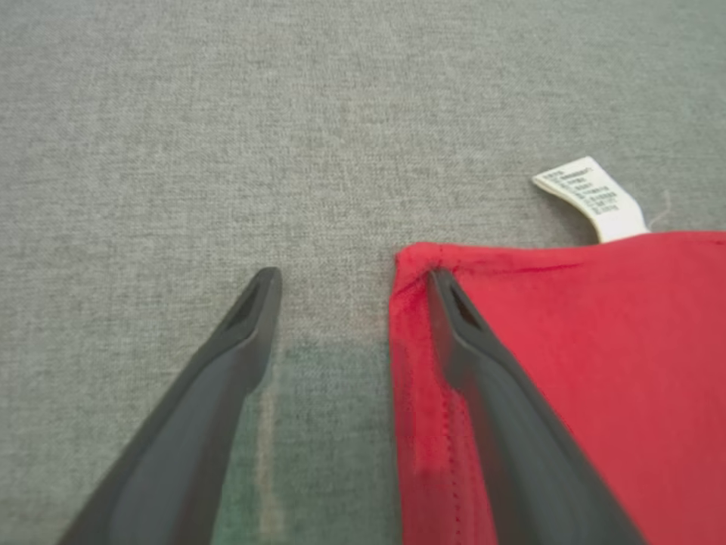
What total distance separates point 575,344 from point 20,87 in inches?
7.61

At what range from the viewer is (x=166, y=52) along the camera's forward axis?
0.12 metres

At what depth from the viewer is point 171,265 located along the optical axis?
0.10 metres

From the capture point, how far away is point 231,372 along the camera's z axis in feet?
0.24

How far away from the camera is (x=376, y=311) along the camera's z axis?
0.10 meters

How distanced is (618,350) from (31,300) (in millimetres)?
162

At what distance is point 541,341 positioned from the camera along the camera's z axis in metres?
0.10

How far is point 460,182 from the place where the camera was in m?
0.12

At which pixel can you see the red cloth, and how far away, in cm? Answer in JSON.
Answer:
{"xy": [653, 362], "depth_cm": 10.6}

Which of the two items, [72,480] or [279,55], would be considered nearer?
[72,480]

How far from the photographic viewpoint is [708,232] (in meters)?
0.12

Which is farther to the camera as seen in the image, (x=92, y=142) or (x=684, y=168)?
(x=684, y=168)

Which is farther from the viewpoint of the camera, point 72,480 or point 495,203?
point 495,203

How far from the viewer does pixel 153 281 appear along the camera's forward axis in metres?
0.10

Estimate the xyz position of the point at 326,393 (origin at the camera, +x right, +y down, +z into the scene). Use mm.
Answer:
(-9, 31, 94)

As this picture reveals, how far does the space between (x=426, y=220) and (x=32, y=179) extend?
120mm

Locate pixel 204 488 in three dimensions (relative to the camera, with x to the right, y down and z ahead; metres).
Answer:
(-0.027, 0.037, 0.061)

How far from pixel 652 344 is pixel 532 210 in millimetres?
51
